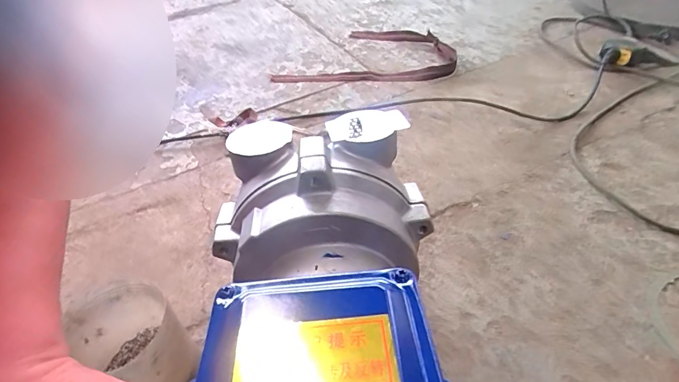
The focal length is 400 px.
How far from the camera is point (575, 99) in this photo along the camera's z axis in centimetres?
79.6

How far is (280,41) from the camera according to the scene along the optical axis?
1110 millimetres

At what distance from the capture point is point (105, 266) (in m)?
0.565

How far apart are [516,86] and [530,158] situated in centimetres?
24.6

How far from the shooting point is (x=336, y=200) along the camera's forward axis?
36.3 centimetres

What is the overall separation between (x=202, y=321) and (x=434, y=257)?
0.313m

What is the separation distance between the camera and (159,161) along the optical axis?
75.4 cm

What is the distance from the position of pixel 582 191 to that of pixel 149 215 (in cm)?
67.5

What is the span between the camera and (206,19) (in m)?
1.286

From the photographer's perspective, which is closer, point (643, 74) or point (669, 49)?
point (643, 74)

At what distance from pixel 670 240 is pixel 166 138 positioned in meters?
0.855

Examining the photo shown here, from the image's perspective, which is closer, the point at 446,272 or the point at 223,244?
the point at 223,244

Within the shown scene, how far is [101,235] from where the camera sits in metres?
0.614

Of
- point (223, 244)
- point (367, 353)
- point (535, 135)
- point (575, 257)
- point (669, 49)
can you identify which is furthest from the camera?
point (669, 49)

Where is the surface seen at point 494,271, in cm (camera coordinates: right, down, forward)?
(20.0, 10.4, 52.4)

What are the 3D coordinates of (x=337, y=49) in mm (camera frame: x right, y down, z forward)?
(-5, -363, 1035)

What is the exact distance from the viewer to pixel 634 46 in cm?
82.5

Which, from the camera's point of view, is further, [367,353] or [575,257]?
[575,257]

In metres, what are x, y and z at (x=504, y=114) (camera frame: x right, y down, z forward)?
(0.308, -0.143, 0.754)

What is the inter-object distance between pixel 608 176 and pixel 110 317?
2.350ft

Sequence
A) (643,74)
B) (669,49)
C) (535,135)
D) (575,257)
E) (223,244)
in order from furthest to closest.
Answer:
(669,49) → (643,74) → (535,135) → (575,257) → (223,244)

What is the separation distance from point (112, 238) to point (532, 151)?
2.267 ft

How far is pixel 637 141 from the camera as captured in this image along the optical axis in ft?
2.286
